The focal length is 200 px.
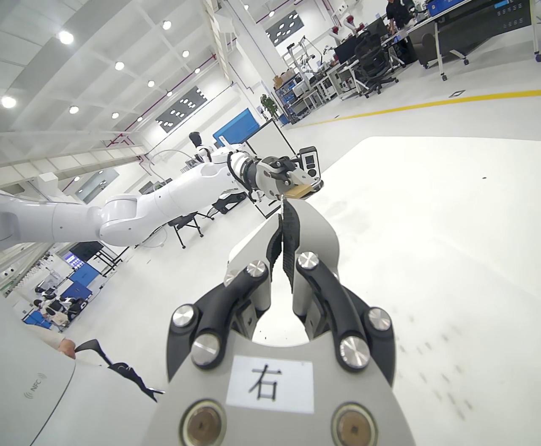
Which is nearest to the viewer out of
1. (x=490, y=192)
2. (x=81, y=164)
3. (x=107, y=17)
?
(x=490, y=192)

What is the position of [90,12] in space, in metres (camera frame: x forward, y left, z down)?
(2.315, 2.499, -2.686)

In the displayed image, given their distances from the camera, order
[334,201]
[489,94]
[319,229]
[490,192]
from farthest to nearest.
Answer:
[489,94] > [334,201] > [490,192] > [319,229]

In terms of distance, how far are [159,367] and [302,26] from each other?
7.78m

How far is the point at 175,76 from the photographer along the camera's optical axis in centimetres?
532.1

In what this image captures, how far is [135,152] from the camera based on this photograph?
5.72m

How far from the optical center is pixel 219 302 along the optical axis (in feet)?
0.24

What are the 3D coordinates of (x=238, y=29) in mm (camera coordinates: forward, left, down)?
(4057, 762, -3836)

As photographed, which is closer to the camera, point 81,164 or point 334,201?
point 334,201

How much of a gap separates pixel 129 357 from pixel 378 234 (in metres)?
2.95

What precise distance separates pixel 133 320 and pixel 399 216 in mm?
3569

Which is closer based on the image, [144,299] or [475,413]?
[475,413]

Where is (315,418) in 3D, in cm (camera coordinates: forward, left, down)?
(4.3, -0.9, 4.8)

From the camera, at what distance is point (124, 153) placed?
5.53 metres

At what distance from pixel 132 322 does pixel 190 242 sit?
63.48 inches

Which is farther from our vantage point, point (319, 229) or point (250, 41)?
point (250, 41)

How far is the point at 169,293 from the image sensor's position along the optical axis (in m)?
2.69

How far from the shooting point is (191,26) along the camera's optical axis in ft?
13.20

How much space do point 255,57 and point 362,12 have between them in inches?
114.60

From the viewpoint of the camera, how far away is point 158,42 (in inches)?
149.68

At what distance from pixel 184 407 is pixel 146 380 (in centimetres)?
241.8

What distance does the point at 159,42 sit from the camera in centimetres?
379.9

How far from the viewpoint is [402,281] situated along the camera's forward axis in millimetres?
243
